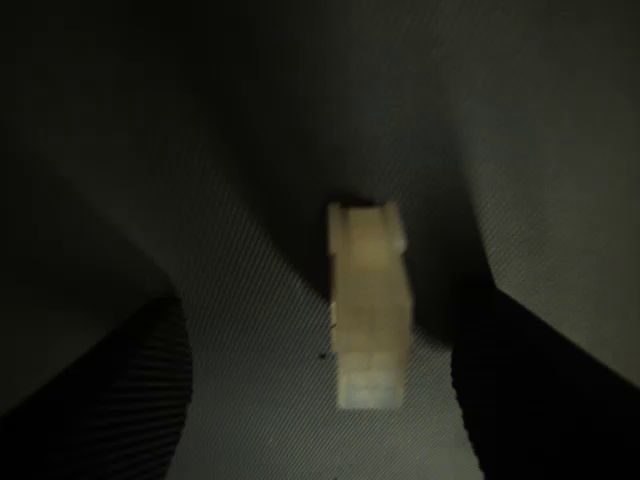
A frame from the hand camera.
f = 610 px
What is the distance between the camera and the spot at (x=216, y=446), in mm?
approximately 141 millimetres
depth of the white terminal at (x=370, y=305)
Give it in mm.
approximately 94 millimetres
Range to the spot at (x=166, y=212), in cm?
approximately 10.8 centimetres
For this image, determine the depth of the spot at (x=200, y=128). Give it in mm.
approximately 99 millimetres
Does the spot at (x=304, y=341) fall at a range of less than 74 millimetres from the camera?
no
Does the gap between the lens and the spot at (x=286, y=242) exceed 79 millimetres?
yes
